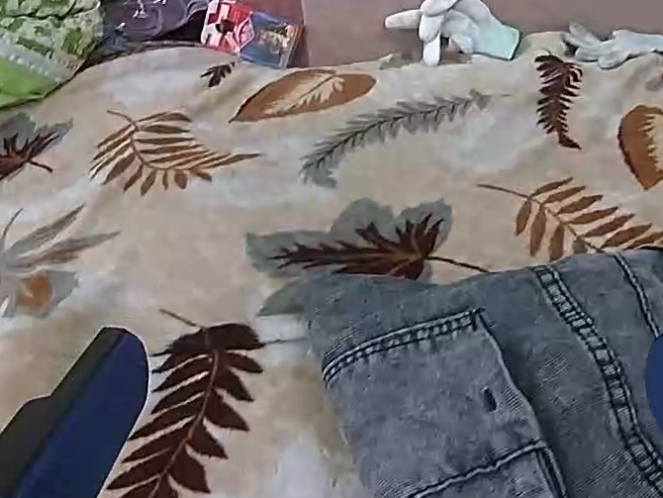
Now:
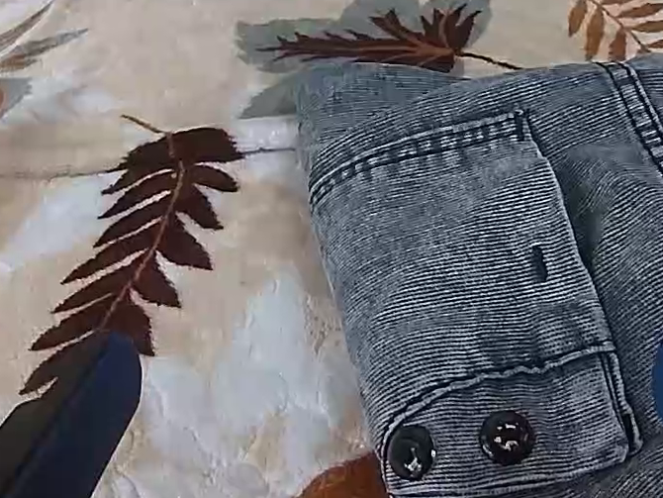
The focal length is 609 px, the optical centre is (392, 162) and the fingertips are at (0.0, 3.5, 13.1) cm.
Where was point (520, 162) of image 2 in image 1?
[473, 344]
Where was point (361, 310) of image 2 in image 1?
[367, 450]
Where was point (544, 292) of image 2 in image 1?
[494, 417]
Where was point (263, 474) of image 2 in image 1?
out of view
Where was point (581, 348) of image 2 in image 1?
[521, 448]
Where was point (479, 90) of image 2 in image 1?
[443, 296]
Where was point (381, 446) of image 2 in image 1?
out of view
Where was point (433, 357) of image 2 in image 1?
[415, 473]
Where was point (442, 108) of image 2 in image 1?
[417, 310]
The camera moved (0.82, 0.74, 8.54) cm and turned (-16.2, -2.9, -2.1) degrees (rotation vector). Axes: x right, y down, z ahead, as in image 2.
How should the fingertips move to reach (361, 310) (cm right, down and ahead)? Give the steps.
In image 1: (367, 450)
Lens distortion: too large to triangulate
Depth by eye ≈ 17.4 cm
Right of the camera = (x - centre x) · depth / focal length = (361 - 392) · 17.4 / 609 = -0.9 cm
Down from the camera = (y - centre y) · depth / focal length = (310 - 162) · 17.4 / 609 = 4.2 cm
From the fingertips = (right, down, depth) - fingertips = (-0.9, 4.2, 17.4) - (0.0, 3.5, 13.1) = (-0.9, 0.7, 4.3) cm
Between the fingers? no
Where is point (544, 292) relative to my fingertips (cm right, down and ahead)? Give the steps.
In image 1: (494, 417)
Lens distortion: too large to triangulate
Depth by eye ≈ 16.6 cm
Right of the camera ≈ 4.3 cm
Down from the camera ≈ 3.7 cm
From the fingertips = (right, down, depth) - fingertips = (4.3, 3.7, 16.6) - (0.0, 3.5, 13.1) = (4.3, 0.2, 3.5) cm
Between the fingers? no
